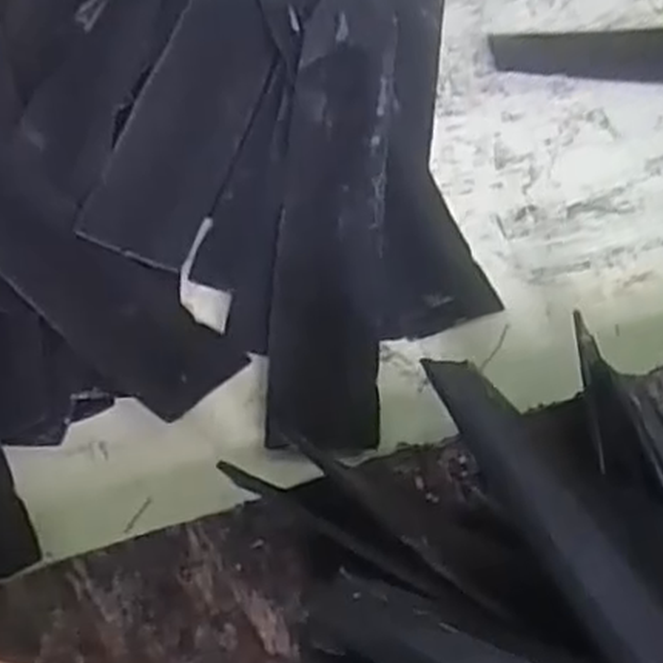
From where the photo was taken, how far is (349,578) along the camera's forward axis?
0.674ft

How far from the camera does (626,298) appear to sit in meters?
0.30

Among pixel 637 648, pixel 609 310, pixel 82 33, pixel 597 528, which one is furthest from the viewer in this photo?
pixel 82 33

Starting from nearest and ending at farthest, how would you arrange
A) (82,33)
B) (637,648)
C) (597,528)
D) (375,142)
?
(637,648) → (597,528) → (375,142) → (82,33)

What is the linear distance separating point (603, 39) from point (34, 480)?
26.3 cm

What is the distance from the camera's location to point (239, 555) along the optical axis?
233 millimetres

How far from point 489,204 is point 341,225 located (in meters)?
0.05

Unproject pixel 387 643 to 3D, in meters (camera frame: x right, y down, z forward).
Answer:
(0.012, 0.068, 0.195)

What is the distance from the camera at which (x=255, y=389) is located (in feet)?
0.94

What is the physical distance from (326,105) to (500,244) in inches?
3.10

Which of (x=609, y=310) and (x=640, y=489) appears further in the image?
(x=609, y=310)

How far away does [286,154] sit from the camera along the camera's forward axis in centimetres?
32.8

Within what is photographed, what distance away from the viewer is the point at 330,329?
11.53 inches

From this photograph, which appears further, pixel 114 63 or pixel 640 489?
pixel 114 63

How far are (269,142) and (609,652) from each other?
211mm

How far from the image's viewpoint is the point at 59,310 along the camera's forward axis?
297 millimetres

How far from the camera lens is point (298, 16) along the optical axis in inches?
14.49

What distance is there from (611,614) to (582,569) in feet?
0.04

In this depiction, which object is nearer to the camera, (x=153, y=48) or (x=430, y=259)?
(x=430, y=259)

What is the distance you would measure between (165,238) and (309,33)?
0.321ft

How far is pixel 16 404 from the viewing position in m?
0.28

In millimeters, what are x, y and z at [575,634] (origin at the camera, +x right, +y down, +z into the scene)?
(53, 66, 192)

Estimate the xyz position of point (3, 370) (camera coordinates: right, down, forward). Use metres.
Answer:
(-0.097, 0.013, 0.287)
